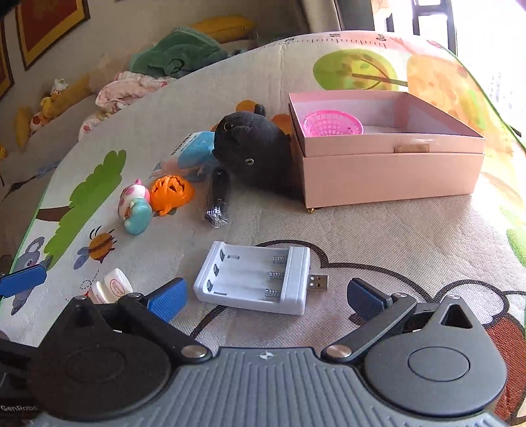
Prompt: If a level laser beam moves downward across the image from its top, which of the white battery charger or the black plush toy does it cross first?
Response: The black plush toy

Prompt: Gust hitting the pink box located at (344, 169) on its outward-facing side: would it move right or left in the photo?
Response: Left

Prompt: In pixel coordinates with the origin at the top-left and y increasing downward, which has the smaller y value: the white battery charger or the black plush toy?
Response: The black plush toy

